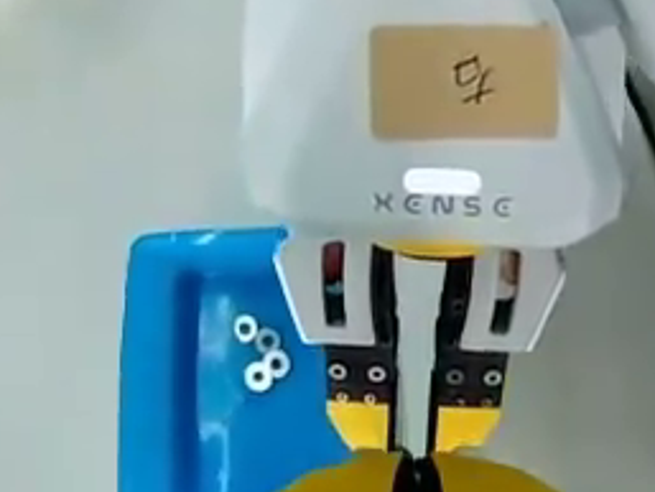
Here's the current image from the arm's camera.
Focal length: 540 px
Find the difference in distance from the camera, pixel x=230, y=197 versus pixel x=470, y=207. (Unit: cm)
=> ~28.0 centimetres.
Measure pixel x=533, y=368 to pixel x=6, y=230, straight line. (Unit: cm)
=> ~38.4 centimetres.
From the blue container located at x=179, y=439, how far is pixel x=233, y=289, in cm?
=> ~9.6 centimetres.
